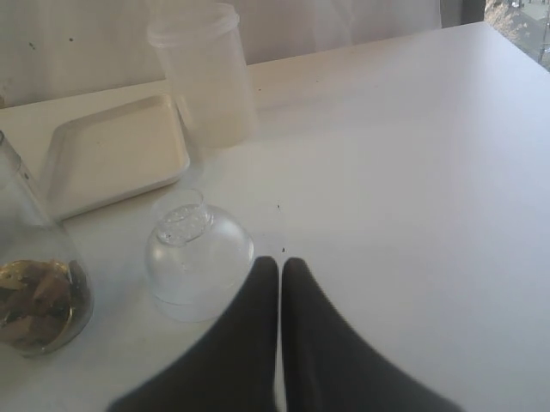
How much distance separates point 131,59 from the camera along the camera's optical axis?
2.373 feet

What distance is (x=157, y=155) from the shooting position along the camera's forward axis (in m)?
0.523

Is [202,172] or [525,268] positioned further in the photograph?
[202,172]

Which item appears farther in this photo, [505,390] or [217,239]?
[217,239]

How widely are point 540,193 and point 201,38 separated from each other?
34.3 centimetres

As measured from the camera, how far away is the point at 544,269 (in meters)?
0.300

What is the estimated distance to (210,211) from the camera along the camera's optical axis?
1.060 ft

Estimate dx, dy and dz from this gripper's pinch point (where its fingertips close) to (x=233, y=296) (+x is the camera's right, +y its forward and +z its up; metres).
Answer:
(-0.033, 0.203, -0.049)

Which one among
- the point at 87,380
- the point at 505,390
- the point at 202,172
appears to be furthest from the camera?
the point at 202,172

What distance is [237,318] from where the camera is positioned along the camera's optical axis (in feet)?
0.276

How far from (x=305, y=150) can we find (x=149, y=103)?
0.960 ft

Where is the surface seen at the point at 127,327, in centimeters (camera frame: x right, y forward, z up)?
(-11.2, 32.6, -10.7)

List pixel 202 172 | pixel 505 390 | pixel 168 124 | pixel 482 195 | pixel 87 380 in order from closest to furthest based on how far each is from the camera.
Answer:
pixel 505 390 → pixel 87 380 → pixel 482 195 → pixel 202 172 → pixel 168 124

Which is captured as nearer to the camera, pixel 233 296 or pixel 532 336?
pixel 532 336

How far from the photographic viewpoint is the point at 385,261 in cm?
33.0

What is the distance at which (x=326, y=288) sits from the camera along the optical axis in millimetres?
319

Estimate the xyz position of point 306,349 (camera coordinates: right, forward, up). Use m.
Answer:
(0.006, 0.074, -0.028)

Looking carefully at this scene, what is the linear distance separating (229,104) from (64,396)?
0.320 m

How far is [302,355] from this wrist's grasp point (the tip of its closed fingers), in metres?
0.049

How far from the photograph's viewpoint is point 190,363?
68 mm

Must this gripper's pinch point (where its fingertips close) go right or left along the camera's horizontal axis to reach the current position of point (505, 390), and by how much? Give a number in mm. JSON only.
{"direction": "right", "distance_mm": 129}

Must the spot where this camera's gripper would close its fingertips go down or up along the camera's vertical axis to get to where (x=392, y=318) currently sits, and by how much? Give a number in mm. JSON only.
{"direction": "down", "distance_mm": 56}

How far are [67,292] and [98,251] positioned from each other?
3.54 inches

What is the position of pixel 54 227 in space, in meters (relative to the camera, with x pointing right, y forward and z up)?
(-0.162, 0.315, -0.030)

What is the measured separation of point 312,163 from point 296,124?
9.0 centimetres

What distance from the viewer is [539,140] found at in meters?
0.416

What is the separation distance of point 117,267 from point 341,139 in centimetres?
26.9
